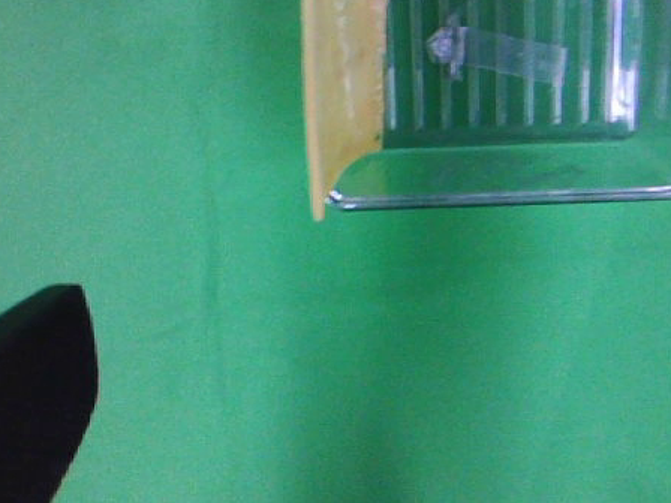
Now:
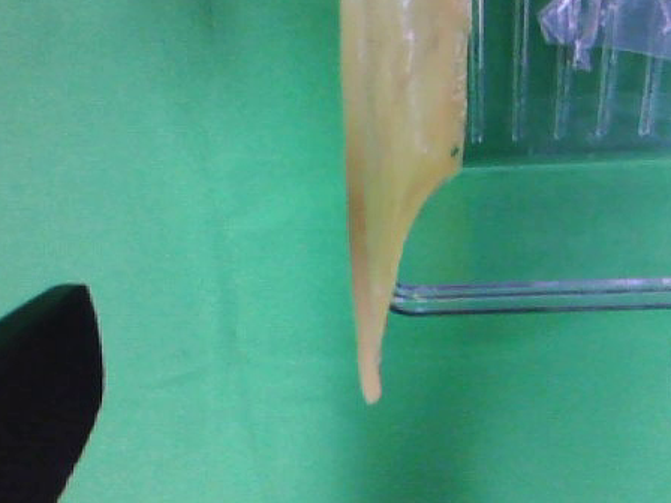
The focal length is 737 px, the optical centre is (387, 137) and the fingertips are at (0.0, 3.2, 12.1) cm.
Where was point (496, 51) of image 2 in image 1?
[402, 68]
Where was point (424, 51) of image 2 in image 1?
[354, 59]
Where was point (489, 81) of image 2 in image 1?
[398, 88]
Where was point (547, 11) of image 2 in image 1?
[431, 41]
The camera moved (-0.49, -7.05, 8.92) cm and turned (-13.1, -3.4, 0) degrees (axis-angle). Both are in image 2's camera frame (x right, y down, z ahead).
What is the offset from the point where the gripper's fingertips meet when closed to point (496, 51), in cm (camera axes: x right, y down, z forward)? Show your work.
Match in image 1: (402, 68)
Lens distortion: small
With the camera's turn undone = (402, 68) rotated by (13.1, 3.4, 0) degrees = (448, -109)
Disparity in y = -109 - 51 = -160 px
Pixels from centre = -109 - 137 = -246 px
Depth = (focal length × move down - pixels from centre × move ahead) / disparity = (737 × (-7.05) - (-246) × 8.92) / (-160) = (-5195.85 - (-2194.32)) / (-160) = -3001.53 / (-160) = 18.8 cm
Right of the camera = (x - centre x) × depth / focal length = (496 - 387) × 18.8 / 737 = 2.8 cm
Down from the camera = (y - centre y) × depth / focal length = (51 - 137) × 18.8 / 737 = -2.2 cm
Offset = (right, down, depth) - fingertips = (2.8, -2.2, 18.8) - (0.0, 3.2, 12.1) = (2.8, -5.4, 6.7) cm
Would the fingertips close on that exact spot? no
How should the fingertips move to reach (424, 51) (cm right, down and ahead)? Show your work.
Match in image 1: (354, 59)
Lens distortion: small
With the camera's turn undone = (354, 59) rotated by (13.1, 3.4, 0) degrees = (397, -119)
Disparity in y = -119 - 51 = -170 px
Pixels from centre = -119 - 137 = -256 px
Depth = (focal length × move down - pixels from centre × move ahead) / disparity = (737 × (-7.05) - (-256) × 8.92) / (-170) = (-5195.85 - (-2283.52)) / (-170) = -2912.33 / (-170) = 17.1 cm
Right of the camera = (x - centre x) × depth / focal length = (424 - 387) × 17.1 / 737 = 0.9 cm
Down from the camera = (y - centre y) × depth / focal length = (51 - 137) × 17.1 / 737 = -2.0 cm
Offset = (right, down, depth) - fingertips = (0.9, -2.0, 17.1) - (0.0, 3.2, 12.1) = (0.9, -5.2, 5.0) cm
Would the fingertips close on that exact spot? no
